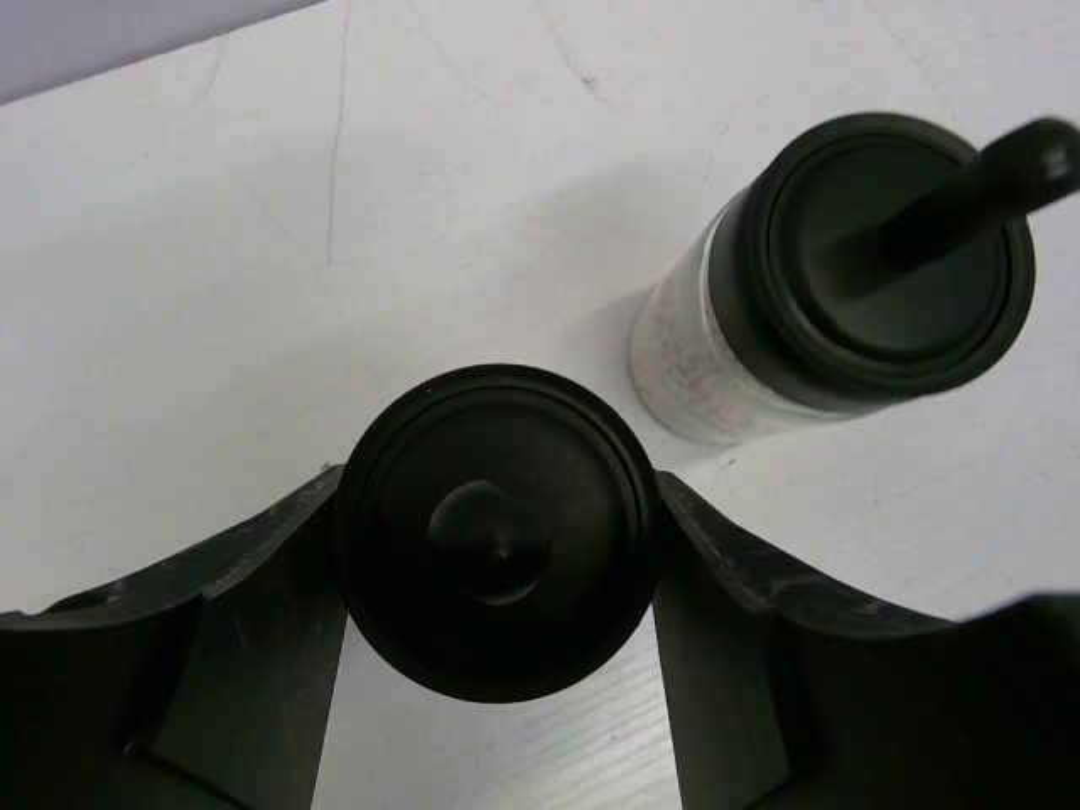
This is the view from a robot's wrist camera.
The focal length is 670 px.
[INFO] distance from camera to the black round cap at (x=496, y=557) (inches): 4.2
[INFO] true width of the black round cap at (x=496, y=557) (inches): 2.3
